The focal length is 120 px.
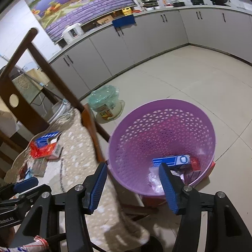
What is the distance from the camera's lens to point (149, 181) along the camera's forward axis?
0.354 m

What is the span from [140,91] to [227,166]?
95.5 centimetres

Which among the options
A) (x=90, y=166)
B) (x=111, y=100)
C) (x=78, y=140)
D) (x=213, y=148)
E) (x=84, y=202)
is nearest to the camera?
(x=84, y=202)

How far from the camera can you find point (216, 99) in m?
0.682

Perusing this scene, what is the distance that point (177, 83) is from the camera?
0.972m

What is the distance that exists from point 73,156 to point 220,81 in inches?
47.13

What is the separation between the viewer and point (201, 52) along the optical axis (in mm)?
1237

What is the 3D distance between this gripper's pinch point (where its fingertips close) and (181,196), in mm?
69

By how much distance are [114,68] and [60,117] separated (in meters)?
1.320

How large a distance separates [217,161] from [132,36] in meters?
1.643

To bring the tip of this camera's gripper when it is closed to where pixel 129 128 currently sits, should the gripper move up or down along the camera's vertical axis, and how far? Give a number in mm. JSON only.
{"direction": "up", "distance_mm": 40}

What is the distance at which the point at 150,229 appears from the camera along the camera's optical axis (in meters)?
0.388

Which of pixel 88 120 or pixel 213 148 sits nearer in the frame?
pixel 213 148

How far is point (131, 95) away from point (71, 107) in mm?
751

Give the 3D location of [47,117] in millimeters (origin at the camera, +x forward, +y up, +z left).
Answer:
(963, 93, 760)

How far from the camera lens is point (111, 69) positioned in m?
1.494

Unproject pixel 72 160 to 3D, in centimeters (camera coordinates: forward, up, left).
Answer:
(25.1, -7.9, 12.7)

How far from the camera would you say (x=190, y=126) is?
10.39 inches

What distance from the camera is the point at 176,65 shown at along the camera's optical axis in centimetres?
120.0

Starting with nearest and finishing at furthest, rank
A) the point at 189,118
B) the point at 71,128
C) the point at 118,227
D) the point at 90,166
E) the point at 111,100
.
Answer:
the point at 118,227
the point at 90,166
the point at 189,118
the point at 71,128
the point at 111,100

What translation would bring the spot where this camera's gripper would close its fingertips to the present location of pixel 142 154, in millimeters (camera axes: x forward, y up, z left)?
(213, -37, -39)

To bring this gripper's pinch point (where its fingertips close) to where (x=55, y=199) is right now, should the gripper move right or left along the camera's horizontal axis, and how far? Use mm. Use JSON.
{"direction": "left", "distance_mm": 60}

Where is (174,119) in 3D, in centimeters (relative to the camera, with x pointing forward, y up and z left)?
(29.1, 1.7, -12.5)

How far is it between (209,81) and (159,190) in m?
1.014

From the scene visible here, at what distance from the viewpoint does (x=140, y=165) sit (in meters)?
0.335

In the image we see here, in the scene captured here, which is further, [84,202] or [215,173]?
[215,173]

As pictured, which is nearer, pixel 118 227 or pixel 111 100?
pixel 118 227
